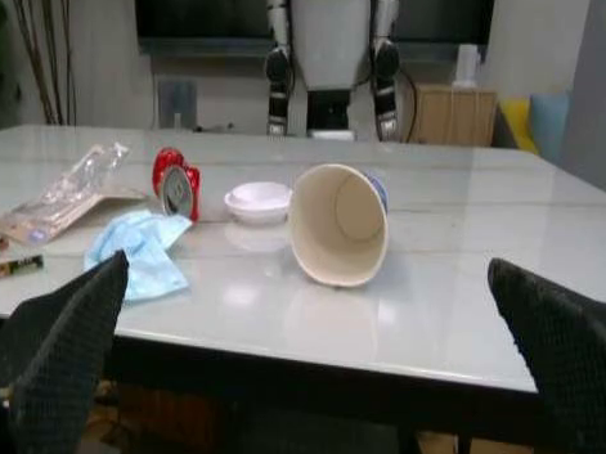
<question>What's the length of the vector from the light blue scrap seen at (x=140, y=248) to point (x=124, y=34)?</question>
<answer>261.7 centimeters</answer>
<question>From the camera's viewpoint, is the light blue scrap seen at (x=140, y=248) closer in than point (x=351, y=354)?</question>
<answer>No</answer>
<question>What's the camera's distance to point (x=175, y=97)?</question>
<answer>212.7 centimeters</answer>
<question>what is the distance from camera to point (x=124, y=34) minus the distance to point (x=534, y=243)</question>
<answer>217.6 centimeters</answer>
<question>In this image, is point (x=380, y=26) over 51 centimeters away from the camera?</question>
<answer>Yes</answer>
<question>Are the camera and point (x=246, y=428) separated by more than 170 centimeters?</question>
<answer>No</answer>
